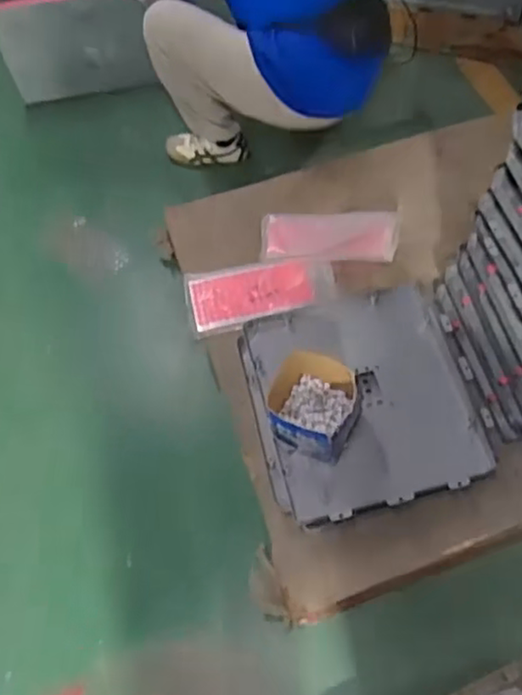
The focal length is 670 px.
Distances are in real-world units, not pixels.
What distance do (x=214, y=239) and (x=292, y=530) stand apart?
72.5 cm

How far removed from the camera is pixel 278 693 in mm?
1227

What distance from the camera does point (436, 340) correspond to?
1.346 meters

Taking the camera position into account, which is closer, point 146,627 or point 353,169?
point 146,627

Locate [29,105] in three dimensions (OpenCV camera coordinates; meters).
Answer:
(-0.688, -0.719, 2.017)

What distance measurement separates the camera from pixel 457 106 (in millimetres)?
2043

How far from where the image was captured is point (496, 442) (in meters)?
1.289

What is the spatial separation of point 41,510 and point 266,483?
48.8 cm

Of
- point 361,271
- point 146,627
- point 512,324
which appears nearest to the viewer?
point 512,324

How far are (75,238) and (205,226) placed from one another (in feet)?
1.200

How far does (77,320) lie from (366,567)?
86.7cm

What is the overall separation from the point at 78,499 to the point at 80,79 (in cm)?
122.3

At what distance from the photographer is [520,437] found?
4.262 feet

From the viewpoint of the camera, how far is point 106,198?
6.025 feet

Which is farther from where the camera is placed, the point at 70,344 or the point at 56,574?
the point at 70,344

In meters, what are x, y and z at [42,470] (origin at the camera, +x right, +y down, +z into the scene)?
(-0.463, 0.260, 1.442)

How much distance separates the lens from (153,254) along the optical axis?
5.615 feet

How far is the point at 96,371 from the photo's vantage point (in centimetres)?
154.4

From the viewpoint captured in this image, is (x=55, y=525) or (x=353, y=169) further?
(x=353, y=169)

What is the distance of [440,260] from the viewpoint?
151.0cm

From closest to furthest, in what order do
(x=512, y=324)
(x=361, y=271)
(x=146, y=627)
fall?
1. (x=512, y=324)
2. (x=146, y=627)
3. (x=361, y=271)

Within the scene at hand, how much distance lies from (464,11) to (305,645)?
5.482 ft

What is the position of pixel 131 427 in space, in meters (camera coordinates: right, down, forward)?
(-0.281, 0.174, 1.481)
